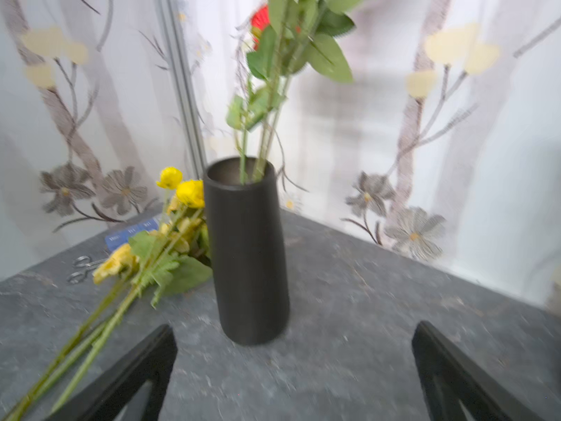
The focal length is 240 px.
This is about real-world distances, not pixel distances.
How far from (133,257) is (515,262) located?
59.5cm

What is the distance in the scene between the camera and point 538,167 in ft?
0.998

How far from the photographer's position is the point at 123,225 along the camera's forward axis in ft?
1.819

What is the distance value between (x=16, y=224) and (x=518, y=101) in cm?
83.3

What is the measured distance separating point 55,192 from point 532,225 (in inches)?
32.61

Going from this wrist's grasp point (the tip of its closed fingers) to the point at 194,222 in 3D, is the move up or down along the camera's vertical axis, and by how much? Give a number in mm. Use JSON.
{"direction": "up", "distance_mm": 30}

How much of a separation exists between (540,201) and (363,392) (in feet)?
1.109

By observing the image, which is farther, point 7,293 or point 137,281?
point 7,293

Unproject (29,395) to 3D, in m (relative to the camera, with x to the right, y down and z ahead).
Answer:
(-0.277, 0.191, 0.280)

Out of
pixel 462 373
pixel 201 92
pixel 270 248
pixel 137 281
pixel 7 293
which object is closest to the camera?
pixel 462 373

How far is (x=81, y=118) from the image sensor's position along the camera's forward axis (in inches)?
19.21

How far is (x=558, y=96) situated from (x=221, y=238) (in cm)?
42.9

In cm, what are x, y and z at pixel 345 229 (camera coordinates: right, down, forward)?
(14.4, 3.8, 51.4)

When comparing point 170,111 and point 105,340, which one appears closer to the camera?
point 105,340

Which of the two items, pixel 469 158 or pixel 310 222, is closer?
pixel 469 158

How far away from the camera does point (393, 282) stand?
0.406 metres

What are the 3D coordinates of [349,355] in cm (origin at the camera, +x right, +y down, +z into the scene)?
(9.0, 17.6, 31.0)

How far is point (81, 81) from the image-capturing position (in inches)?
18.63

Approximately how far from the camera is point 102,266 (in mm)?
386

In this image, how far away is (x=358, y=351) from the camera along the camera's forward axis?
12.35 inches

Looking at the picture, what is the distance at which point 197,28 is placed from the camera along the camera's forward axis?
53.8 centimetres

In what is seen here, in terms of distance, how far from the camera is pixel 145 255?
0.366m

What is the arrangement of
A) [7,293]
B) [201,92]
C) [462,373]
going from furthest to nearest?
[201,92] > [7,293] > [462,373]

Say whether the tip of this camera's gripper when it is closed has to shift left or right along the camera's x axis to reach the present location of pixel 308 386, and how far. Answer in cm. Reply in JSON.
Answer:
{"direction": "right", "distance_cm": 2.9}

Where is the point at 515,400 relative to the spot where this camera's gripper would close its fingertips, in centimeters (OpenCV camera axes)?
(5.7, -0.2, -3.6)

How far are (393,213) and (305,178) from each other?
0.192m

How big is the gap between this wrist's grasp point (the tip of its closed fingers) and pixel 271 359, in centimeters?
25.0
